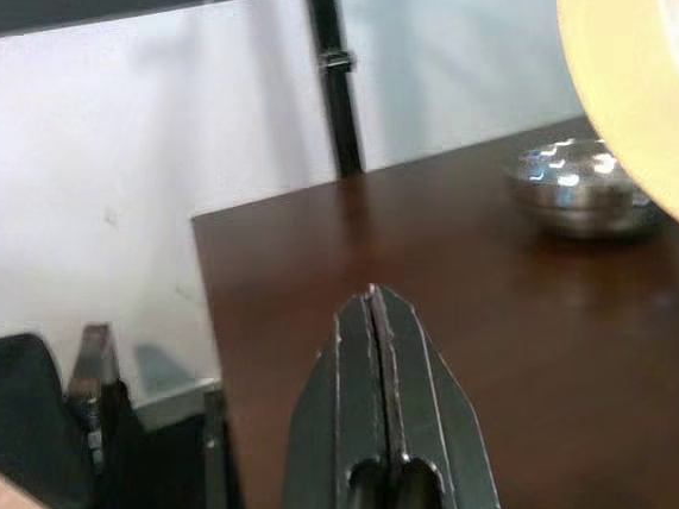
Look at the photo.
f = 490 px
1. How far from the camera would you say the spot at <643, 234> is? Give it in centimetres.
43.1
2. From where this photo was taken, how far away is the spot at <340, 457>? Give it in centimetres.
6.9
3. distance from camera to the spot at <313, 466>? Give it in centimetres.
7.0
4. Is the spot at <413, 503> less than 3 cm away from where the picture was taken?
No.
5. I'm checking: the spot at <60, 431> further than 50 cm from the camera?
Yes.
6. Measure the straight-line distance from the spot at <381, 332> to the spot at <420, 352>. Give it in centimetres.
0.8
